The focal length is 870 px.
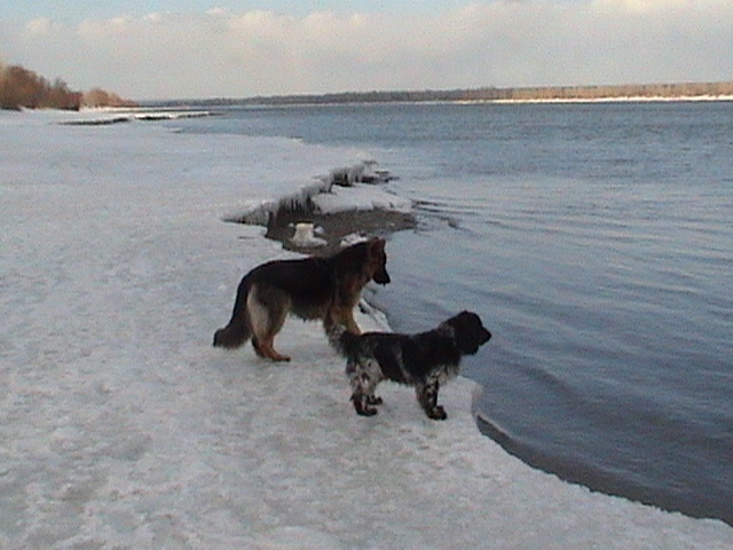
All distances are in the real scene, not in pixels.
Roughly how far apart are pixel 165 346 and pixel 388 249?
26.3 feet

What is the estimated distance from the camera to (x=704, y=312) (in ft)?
34.0

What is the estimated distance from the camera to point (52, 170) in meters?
24.5

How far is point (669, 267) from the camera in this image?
13180 millimetres

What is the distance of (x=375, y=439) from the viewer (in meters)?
5.55

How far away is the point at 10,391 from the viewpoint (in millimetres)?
6094

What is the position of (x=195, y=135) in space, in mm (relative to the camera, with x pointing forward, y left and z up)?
(47125, 9272, 7536)

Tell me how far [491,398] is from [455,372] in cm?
155

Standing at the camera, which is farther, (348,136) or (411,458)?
(348,136)

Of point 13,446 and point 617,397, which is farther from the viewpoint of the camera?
point 617,397

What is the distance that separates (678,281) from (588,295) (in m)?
1.61

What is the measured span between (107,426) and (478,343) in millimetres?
2504

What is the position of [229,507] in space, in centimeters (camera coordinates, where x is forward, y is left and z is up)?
(451, 71, -120)

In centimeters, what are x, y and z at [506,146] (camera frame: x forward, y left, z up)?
(4878, -786, 722)

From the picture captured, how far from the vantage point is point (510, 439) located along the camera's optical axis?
21.3 ft

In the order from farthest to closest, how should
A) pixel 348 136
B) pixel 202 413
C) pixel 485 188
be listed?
pixel 348 136 > pixel 485 188 > pixel 202 413

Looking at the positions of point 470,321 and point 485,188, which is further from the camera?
point 485,188

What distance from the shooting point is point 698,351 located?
8859 mm

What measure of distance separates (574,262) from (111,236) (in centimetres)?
705

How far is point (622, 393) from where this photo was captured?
7672mm

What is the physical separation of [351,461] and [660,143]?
46708 millimetres

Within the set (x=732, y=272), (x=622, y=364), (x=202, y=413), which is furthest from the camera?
(x=732, y=272)

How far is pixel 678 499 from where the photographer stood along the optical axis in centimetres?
565
